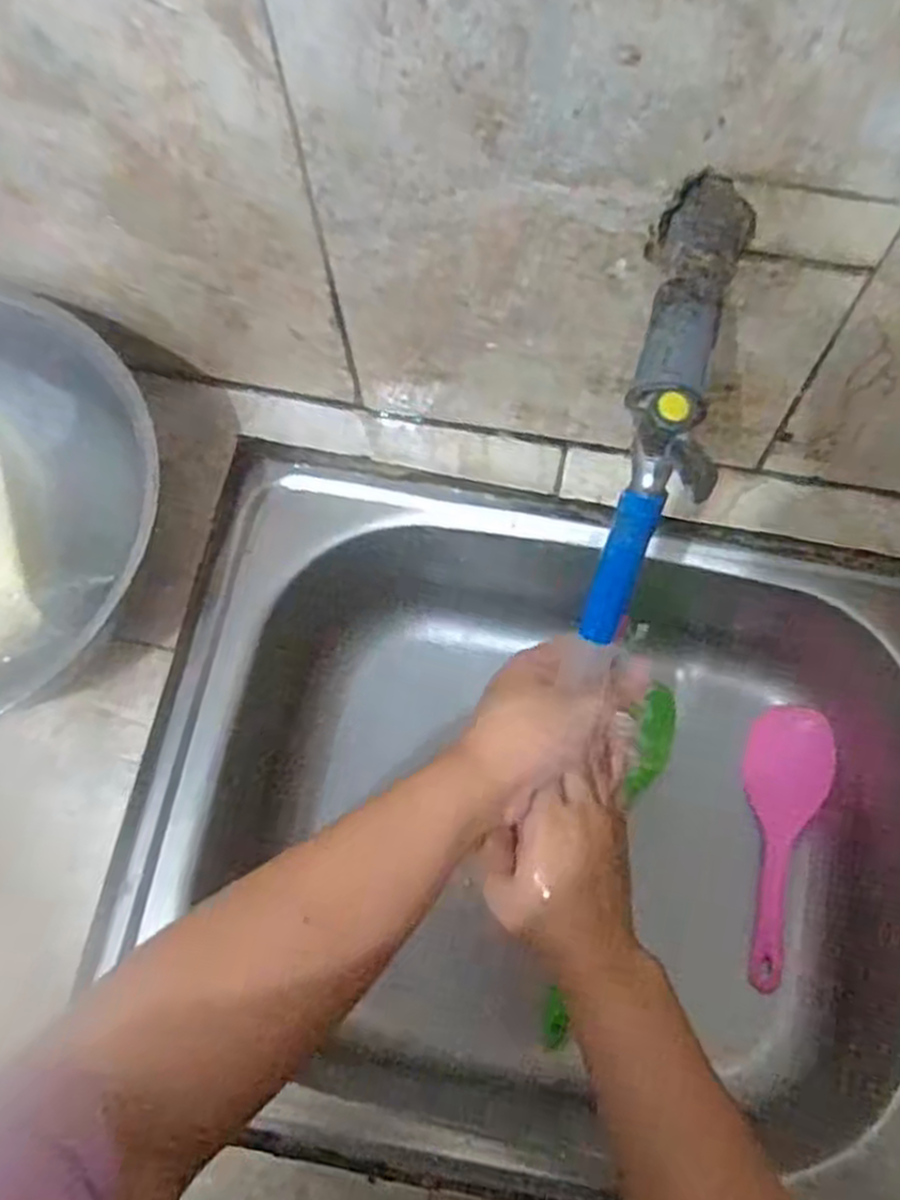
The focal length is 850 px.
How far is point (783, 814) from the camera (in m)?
0.60
